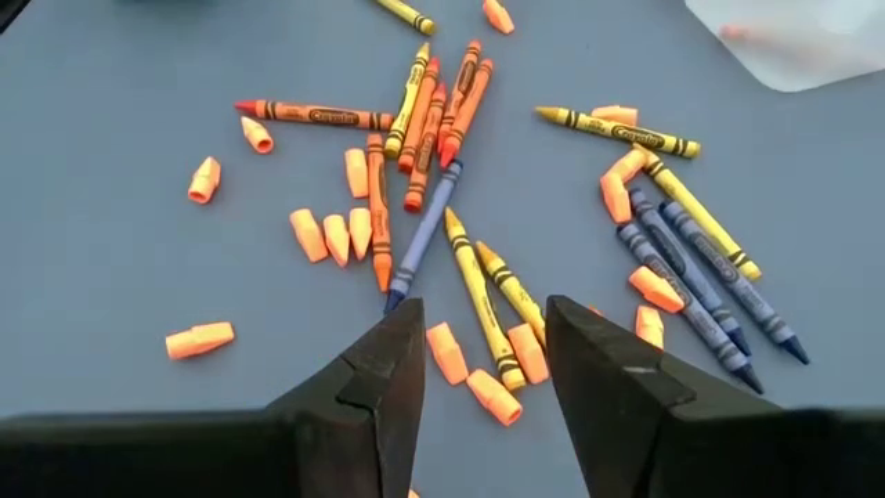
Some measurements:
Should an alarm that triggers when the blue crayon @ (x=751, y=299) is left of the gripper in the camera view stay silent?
yes
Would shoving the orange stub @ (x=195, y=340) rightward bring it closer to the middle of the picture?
yes
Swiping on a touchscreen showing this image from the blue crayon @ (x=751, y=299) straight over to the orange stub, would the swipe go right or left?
left
